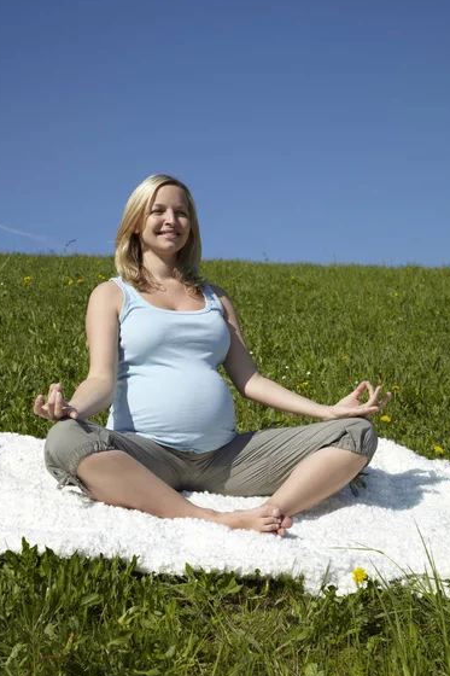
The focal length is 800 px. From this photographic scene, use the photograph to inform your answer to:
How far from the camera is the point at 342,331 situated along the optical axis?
26.9 ft

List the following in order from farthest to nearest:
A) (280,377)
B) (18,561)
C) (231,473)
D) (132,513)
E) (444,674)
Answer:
(280,377) → (231,473) → (132,513) → (18,561) → (444,674)

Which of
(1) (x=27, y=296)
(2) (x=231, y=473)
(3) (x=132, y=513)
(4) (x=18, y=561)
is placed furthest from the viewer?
(1) (x=27, y=296)

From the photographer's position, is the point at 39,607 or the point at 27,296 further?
the point at 27,296

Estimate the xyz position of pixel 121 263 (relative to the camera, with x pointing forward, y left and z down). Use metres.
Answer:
(4.28, 0.56, -0.40)

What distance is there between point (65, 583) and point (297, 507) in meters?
1.34

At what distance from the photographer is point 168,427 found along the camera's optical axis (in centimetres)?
396

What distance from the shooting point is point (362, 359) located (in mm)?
7017

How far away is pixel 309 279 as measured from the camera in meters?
11.9

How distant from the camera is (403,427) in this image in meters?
5.70

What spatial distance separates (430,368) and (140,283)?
3.46 m

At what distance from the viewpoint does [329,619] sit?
2814 mm

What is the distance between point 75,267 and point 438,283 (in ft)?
17.9

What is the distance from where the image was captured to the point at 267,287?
35.5 feet

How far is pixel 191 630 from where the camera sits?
2684 mm

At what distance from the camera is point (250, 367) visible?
444cm

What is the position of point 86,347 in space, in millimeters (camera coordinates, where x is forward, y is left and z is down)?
(7178, 1249, 81)

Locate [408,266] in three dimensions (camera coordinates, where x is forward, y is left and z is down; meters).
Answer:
(14.29, -3.29, -1.29)

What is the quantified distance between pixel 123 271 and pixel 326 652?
2.30 metres

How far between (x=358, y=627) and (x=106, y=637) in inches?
34.1

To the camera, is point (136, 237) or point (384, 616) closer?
point (384, 616)

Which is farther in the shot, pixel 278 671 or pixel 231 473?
pixel 231 473

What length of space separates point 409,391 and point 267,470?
2346 mm
